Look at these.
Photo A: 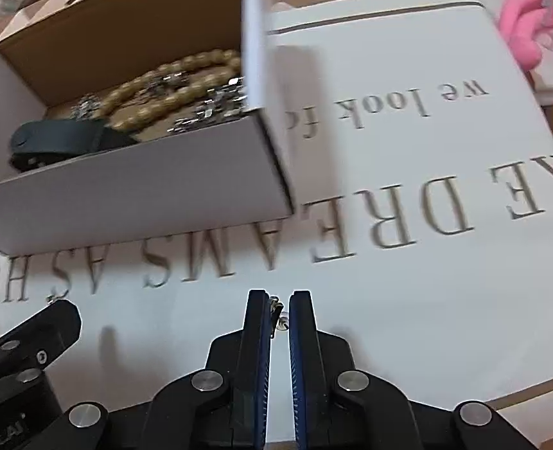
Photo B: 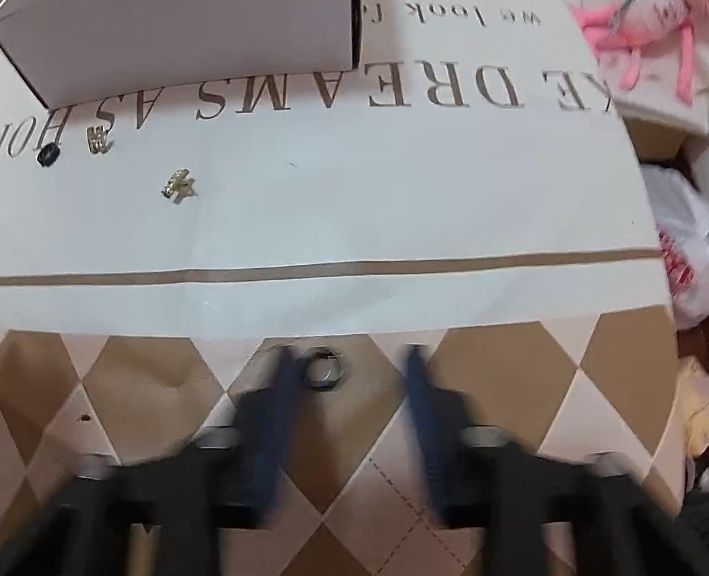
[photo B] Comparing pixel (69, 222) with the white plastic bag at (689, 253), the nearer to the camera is pixel (69, 222).
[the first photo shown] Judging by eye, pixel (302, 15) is 23.1cm from the camera.
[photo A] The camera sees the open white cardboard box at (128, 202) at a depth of 15.2cm.
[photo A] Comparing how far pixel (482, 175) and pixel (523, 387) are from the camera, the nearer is pixel (523, 387).
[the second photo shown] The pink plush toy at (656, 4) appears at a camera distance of 44.0cm.
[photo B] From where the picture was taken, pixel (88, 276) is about 14.1cm away.
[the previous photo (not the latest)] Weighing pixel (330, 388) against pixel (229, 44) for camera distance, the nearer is pixel (330, 388).
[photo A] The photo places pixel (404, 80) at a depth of 19.4cm.
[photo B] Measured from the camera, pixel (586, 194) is 15.0cm away.
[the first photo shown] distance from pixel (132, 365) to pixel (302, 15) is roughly 22.6cm
